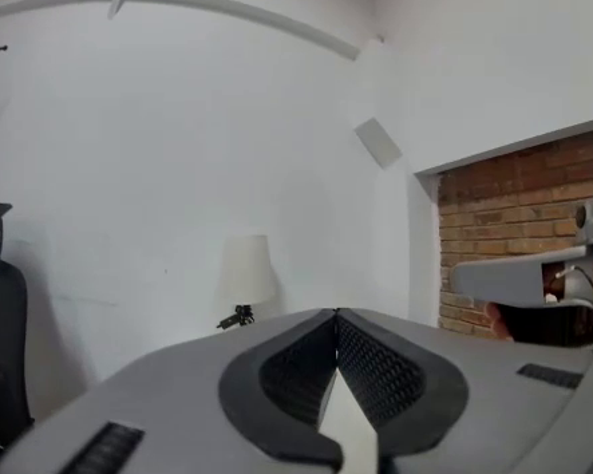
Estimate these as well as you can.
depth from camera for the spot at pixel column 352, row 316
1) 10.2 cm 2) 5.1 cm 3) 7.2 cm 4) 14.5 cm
1
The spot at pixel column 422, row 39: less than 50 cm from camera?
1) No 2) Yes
1
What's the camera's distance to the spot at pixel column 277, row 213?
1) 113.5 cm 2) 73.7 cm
2
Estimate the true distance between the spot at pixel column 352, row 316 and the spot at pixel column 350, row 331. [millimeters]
9 mm.
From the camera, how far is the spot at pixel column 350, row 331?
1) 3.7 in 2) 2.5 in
1
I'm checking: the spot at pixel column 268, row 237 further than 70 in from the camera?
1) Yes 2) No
2
